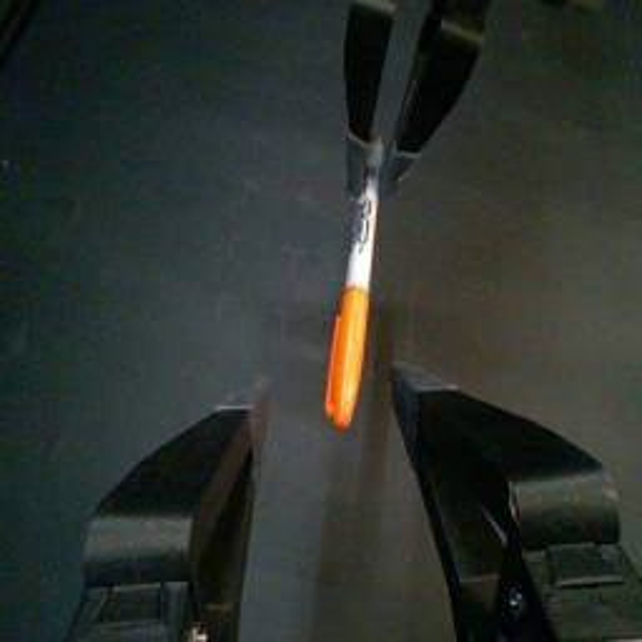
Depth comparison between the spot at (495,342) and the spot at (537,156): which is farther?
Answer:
spot at (537,156)
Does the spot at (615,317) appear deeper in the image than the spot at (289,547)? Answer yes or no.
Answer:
Yes.
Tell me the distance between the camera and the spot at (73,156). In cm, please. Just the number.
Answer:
34.1
